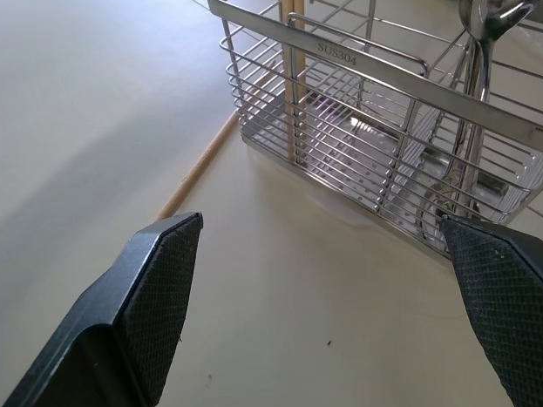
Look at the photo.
A string stretched from the surface at (x=91, y=311) to the surface at (x=135, y=351) would measure 1 cm.
A string stretched from the surface at (x=184, y=234) to the surface at (x=307, y=143) would measure 20 cm.
A string stretched from the surface at (x=179, y=235) to the surface at (x=481, y=282) would measure 7 cm.
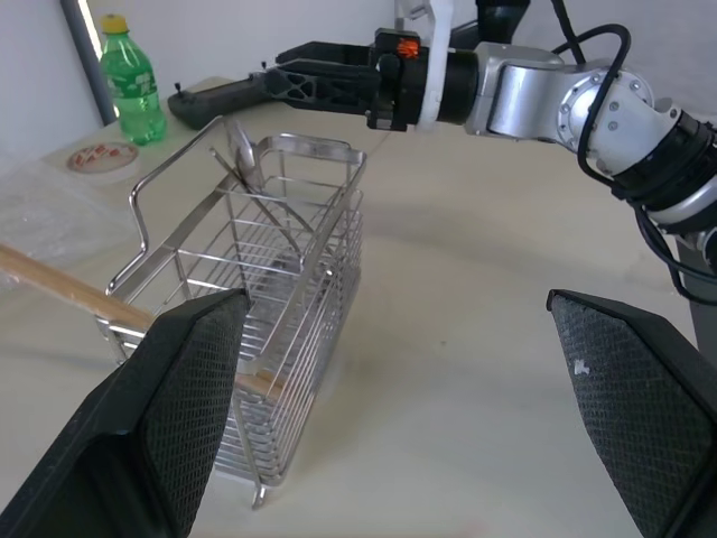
A string stretched from the surface at (x=633, y=124) to the metal spoon at (x=243, y=158) would measure 23 cm.
A string stretched from the surface at (x=691, y=185) to the surface at (x=672, y=465) would measure 26 cm.
A string stretched from the surface at (x=183, y=121) to the surface at (x=20, y=191) would measure 25 cm.
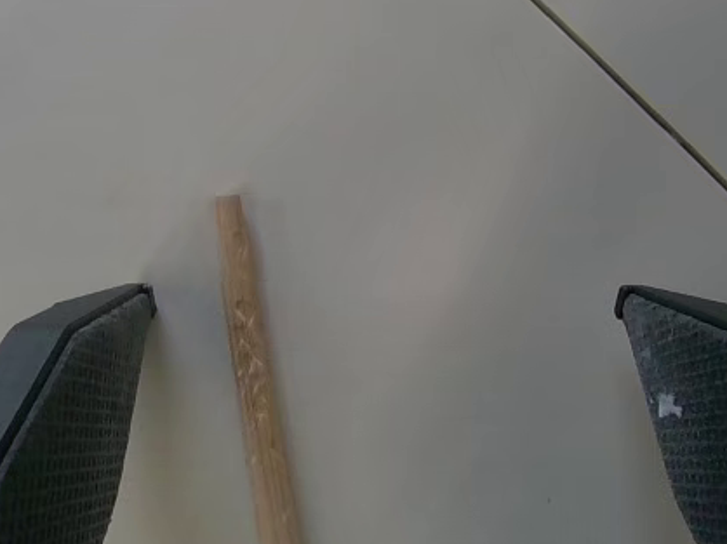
A string stretched from the surface at (x=486, y=265) to the surface at (x=353, y=348) would measure 3 cm.
A string stretched from the surface at (x=221, y=320) to the surface at (x=284, y=534) would measure 3 cm.
A string stretched from the surface at (x=668, y=169) to the surface at (x=303, y=411) would measure 8 cm.
